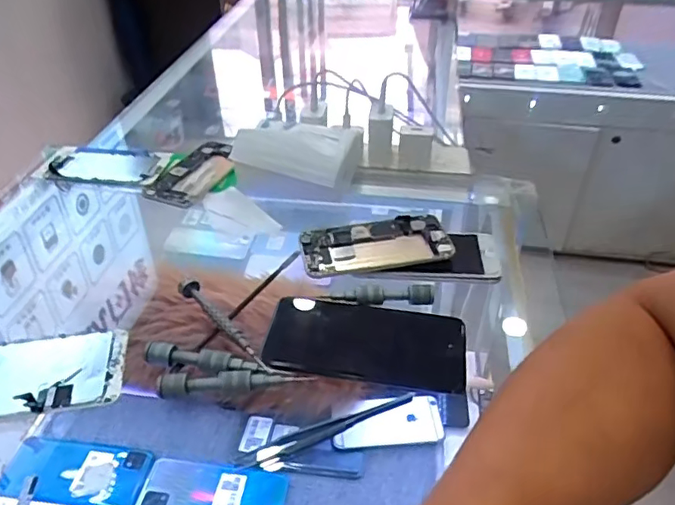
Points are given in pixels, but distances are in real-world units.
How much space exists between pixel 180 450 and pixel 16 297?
1.474 meters

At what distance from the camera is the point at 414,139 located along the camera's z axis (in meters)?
0.642

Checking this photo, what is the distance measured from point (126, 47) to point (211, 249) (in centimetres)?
159.9

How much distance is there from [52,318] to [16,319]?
0.626 ft

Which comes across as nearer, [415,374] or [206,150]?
[415,374]

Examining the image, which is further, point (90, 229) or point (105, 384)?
point (90, 229)

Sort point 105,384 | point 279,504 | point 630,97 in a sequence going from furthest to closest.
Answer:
1. point 630,97
2. point 279,504
3. point 105,384

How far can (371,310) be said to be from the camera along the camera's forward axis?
18.21 inches

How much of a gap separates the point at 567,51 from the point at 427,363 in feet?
5.555

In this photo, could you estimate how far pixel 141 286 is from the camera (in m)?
2.664

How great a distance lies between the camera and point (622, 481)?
30.7cm

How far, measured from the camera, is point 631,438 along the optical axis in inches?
12.23

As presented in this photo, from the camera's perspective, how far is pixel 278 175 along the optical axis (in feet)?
1.915

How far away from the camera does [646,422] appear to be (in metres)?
0.315

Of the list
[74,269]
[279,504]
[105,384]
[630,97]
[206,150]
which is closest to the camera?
[105,384]

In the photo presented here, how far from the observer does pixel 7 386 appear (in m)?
0.407

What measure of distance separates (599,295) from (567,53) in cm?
78.1

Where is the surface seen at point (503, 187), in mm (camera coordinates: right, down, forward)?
(189, -73, 636)

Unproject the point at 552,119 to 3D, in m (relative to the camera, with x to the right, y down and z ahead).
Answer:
(0.631, -0.392, 1.642)

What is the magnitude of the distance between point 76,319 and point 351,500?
6.195 feet

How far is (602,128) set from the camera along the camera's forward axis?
5.448 feet

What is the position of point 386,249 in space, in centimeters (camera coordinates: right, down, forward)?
(4.4, -0.2, 51.0)

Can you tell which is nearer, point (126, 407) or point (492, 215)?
point (492, 215)
